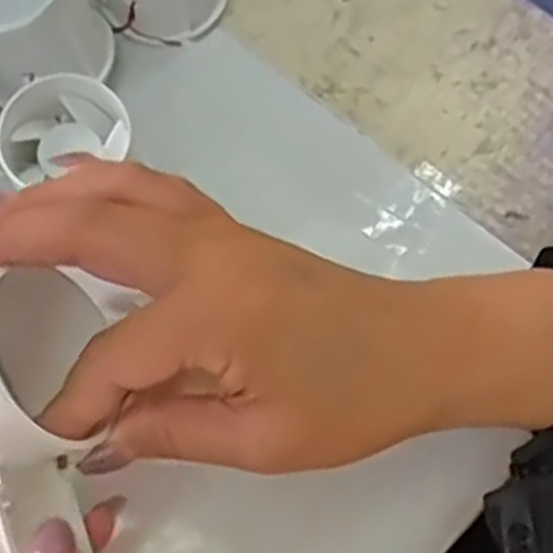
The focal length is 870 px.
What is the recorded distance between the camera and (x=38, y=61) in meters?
0.352

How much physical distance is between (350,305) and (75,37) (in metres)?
0.187

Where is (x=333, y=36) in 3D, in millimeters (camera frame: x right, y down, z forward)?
(24, -106, 408)

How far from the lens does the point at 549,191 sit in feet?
1.265

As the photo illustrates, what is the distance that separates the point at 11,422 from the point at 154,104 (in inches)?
7.24

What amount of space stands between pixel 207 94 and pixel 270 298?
176 millimetres

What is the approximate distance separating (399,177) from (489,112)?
2.15 inches

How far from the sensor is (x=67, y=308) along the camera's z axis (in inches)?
10.90

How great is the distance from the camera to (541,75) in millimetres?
410

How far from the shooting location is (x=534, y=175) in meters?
0.388

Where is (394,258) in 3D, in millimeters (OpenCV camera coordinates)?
(48, -7, 368)

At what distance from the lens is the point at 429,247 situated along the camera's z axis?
0.370 metres

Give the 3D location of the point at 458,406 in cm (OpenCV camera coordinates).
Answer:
(5.3, 3.9, 25.8)

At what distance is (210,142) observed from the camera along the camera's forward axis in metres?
0.372

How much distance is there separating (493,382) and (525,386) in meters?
0.010

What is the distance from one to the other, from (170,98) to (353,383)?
0.607ft

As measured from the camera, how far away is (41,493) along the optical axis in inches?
10.50

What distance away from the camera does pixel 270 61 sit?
0.401 metres
